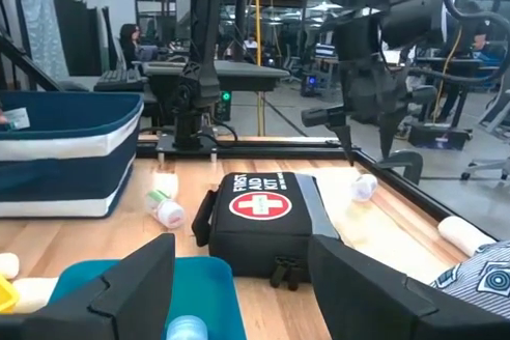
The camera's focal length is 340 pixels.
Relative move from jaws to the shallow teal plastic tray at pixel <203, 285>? 2.0 cm to the left, 11.5 cm down and 13.4 cm forward from the fingertips.
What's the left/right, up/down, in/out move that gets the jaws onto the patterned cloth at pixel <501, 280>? 15.9 cm to the right, 6.5 cm down and 7.1 cm forward from the fingertips.
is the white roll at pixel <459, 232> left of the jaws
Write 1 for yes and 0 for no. 0
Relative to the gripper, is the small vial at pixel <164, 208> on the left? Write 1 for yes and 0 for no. 1
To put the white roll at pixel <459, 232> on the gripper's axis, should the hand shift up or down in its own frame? For pointing at the white roll at pixel <459, 232>, the required vertical shift in gripper coordinates is down.
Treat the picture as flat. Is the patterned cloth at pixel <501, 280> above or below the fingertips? In the picture, the patterned cloth at pixel <501, 280> is below the fingertips.
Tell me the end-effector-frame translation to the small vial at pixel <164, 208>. The TCP reaches the small vial at pixel <164, 208> after a tool-frame translation of 7.6 cm to the left, 12.0 cm down and 30.0 cm forward.
